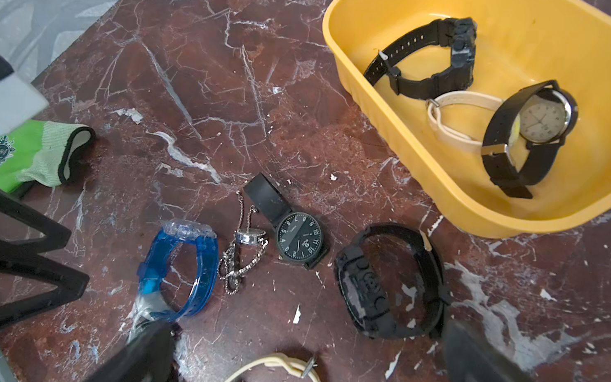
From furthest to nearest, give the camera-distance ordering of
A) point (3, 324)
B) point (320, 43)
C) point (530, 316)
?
point (320, 43)
point (530, 316)
point (3, 324)

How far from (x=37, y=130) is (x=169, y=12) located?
23.2cm

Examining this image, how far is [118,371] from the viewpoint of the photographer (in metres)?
0.073

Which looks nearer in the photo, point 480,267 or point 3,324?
point 3,324

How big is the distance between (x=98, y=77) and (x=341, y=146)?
1.195ft

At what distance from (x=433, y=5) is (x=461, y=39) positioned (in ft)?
0.321

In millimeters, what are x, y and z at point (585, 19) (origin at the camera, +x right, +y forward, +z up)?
(204, 196, 117)

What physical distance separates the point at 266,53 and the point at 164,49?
0.515 ft

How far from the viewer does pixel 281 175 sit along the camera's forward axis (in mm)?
271

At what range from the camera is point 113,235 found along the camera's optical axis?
11.21 inches

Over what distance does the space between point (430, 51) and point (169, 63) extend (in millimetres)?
325

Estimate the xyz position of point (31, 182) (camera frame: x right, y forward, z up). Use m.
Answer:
(-0.323, 0.327, 0.010)

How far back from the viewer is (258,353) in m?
0.220

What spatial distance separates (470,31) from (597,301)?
0.663 feet

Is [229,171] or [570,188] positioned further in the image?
[229,171]

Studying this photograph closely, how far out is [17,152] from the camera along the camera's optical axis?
1.122 ft

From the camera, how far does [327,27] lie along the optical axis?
239 millimetres

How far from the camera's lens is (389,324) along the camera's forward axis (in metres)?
0.171

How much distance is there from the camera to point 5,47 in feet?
1.429

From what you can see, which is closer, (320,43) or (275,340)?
(275,340)

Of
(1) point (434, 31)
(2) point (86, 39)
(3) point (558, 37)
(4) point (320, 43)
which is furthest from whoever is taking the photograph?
(2) point (86, 39)

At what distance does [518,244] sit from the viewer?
0.692 feet

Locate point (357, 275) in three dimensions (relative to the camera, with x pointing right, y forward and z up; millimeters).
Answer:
(32, 175, -48)
